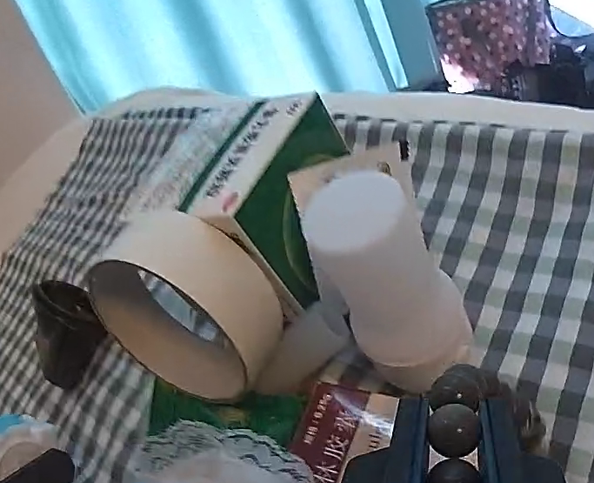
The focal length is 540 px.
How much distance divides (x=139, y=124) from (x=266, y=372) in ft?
1.104

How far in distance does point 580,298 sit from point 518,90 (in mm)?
1098

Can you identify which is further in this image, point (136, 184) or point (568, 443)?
point (136, 184)

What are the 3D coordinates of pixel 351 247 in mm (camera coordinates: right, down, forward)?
(15, 2, 148)

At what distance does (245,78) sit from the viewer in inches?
36.58

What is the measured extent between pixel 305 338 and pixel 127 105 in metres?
0.443

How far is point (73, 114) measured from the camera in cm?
66.3

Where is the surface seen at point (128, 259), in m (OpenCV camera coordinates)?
(-0.064, 0.006, 0.194)

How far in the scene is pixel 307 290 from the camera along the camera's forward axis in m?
0.217

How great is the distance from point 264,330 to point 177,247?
46 millimetres

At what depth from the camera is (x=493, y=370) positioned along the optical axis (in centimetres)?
19.3

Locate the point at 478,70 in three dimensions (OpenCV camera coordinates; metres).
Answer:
(0.463, -0.463, 1.318)

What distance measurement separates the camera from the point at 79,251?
0.423 m

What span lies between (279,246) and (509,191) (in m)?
0.117

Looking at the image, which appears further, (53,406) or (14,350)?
(14,350)

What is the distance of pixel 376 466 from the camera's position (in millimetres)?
91

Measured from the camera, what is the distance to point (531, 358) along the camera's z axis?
0.614ft

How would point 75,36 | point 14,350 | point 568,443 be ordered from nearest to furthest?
point 568,443
point 14,350
point 75,36

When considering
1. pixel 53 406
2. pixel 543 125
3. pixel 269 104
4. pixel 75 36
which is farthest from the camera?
pixel 75 36

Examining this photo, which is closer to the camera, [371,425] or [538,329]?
[371,425]

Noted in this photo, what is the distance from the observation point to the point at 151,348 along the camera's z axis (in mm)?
237

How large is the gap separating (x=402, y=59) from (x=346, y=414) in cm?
119.4

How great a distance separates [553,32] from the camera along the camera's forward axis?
4.217 ft
